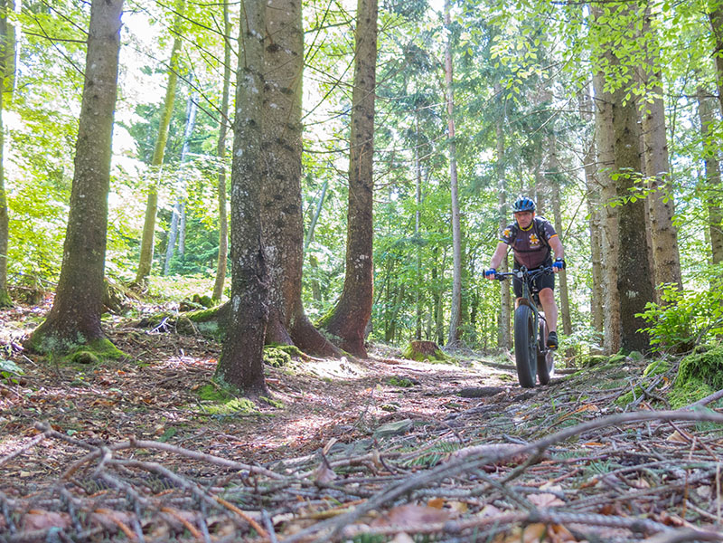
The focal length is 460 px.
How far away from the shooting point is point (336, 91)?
40.3 feet

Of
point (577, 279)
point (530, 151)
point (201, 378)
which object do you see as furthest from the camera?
point (577, 279)

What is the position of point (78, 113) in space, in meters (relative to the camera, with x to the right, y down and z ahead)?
(-7.40, -4.12, 12.02)

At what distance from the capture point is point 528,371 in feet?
17.5

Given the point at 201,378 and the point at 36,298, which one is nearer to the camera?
the point at 201,378

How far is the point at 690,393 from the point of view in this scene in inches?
108

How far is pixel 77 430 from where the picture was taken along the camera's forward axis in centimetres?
350

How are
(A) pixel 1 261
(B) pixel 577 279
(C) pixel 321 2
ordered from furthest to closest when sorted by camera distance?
(B) pixel 577 279 → (C) pixel 321 2 → (A) pixel 1 261

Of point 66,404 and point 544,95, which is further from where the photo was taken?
point 544,95

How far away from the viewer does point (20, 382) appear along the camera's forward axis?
441 centimetres

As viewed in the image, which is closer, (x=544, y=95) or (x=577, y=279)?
(x=544, y=95)

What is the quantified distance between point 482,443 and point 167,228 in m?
16.1

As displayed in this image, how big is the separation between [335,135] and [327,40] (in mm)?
2820

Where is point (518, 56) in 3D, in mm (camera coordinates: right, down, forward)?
(2433, -3330, 7133)

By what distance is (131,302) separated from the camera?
9727mm

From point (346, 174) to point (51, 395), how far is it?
250 inches

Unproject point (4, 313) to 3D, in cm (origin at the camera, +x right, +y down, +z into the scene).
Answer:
(-605, 71, 780)

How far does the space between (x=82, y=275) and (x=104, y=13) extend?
11.7 feet

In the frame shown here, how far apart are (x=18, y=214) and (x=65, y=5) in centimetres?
470

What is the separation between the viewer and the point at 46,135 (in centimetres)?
1021

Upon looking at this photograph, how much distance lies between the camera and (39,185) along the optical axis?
34.2 feet

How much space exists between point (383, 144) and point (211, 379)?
19.6m

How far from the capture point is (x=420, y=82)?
65.7ft
